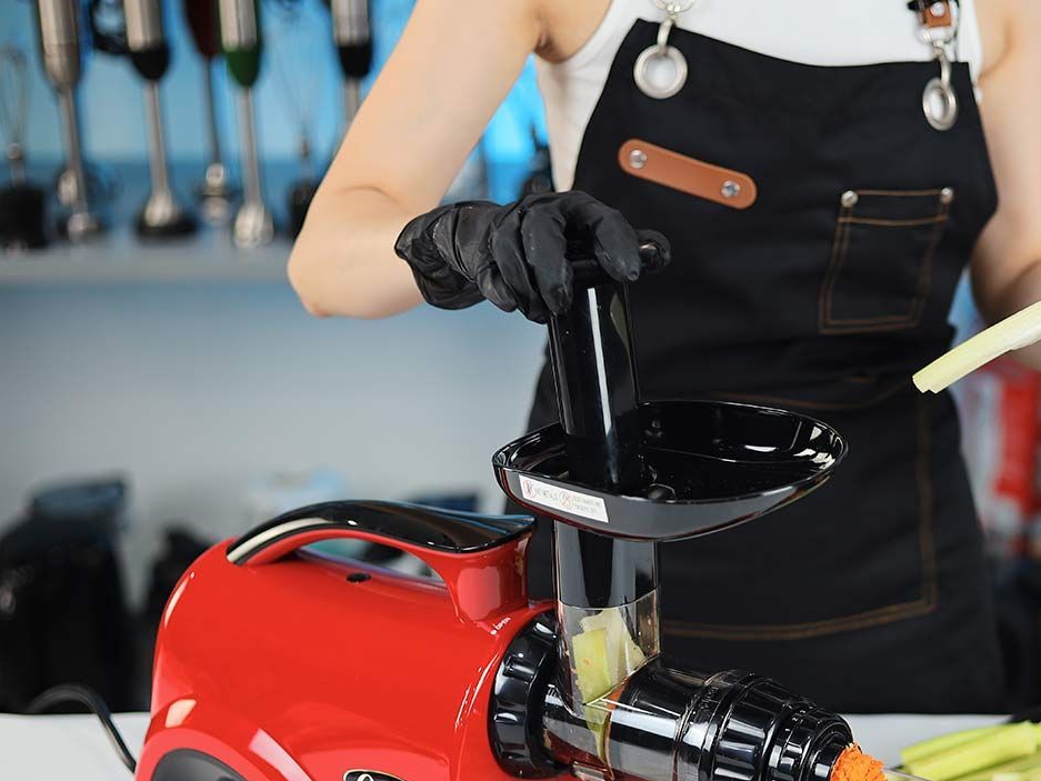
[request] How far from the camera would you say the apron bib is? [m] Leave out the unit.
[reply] 1.88
